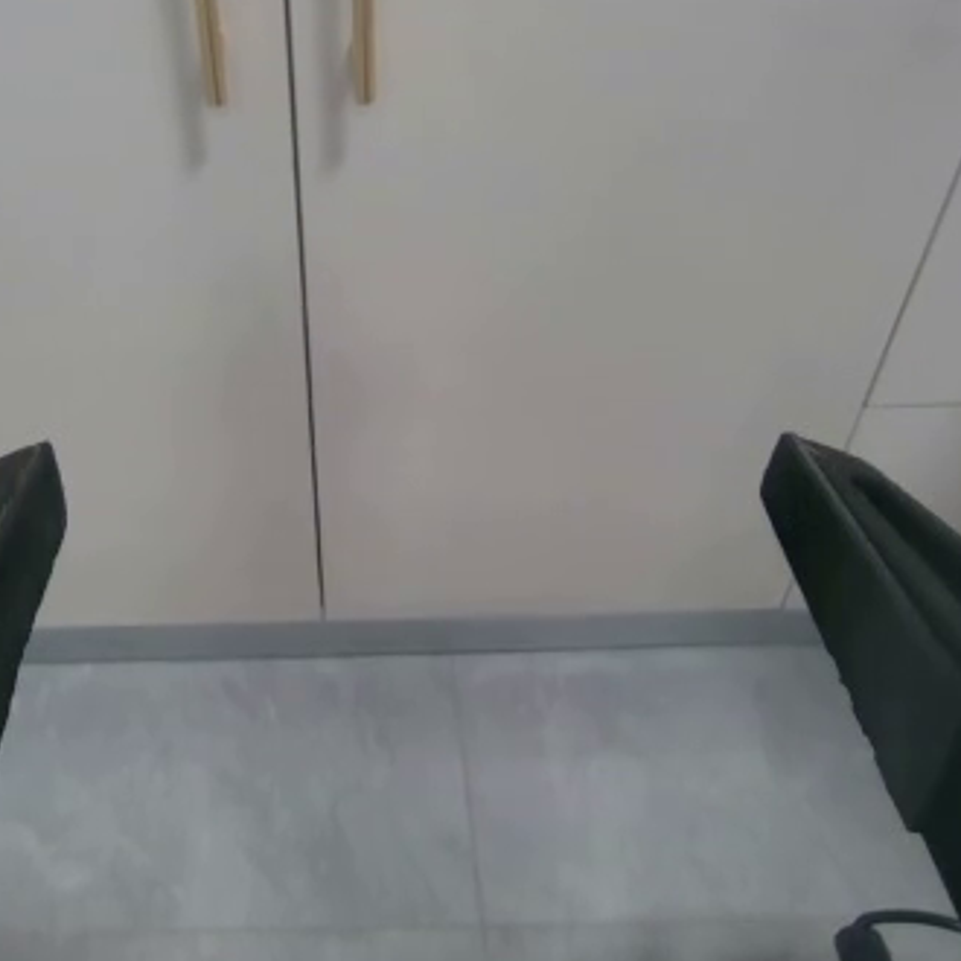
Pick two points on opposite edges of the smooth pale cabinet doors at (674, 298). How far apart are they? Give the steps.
True size ≈ 40.3 cm
Endpoints: (310, 298), (901, 298)
Size in pixels = 901 - 310 = 591 px
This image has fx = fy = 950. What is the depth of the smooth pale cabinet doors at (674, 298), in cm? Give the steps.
Distance from the camera = focal length · true size / size in pixels = 950 · 40.3 / 591 = 64.8 cm
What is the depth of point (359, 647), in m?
0.936
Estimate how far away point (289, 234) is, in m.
0.586
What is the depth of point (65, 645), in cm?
90.3
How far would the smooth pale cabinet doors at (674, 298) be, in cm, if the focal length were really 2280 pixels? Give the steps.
Distance from the camera = focal length · true size / size in pixels = 2280 · 40.3 / 591 = 155.5 cm
